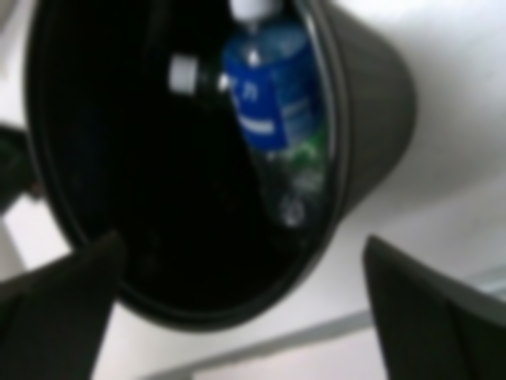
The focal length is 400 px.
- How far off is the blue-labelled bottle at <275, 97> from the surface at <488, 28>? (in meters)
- 0.223 meters
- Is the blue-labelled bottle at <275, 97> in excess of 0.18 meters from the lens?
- yes
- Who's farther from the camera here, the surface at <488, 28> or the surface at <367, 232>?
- the surface at <367, 232>
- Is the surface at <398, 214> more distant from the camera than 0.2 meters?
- yes
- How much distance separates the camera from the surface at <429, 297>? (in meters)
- 0.090 meters
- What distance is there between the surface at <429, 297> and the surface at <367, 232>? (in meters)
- 0.368 meters
